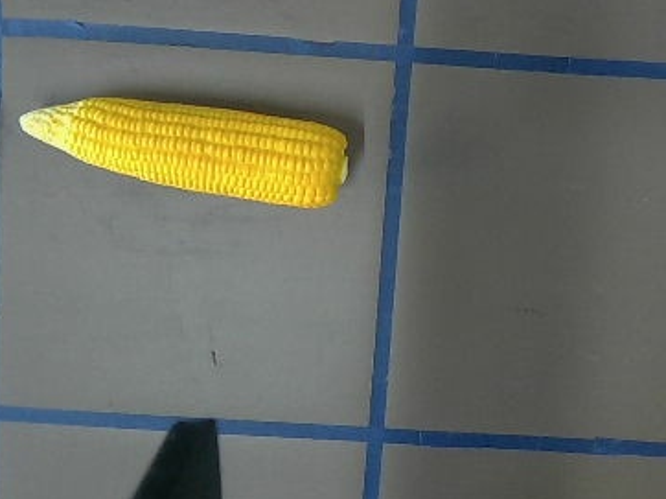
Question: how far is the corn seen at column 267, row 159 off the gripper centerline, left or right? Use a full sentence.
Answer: The lateral shift required before the jaws line up with the corn seen at column 267, row 159 is 87 millimetres left.

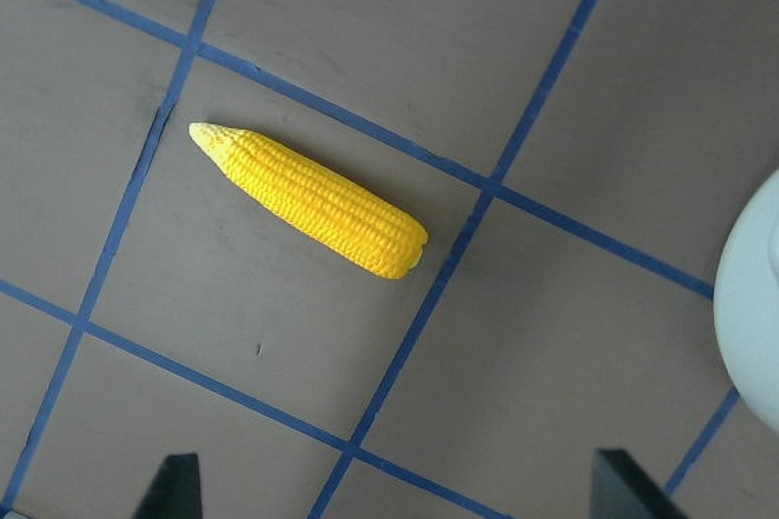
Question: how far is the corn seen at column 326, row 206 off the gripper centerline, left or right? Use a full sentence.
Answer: The lateral shift required before the jaws line up with the corn seen at column 326, row 206 is 22 millimetres left.

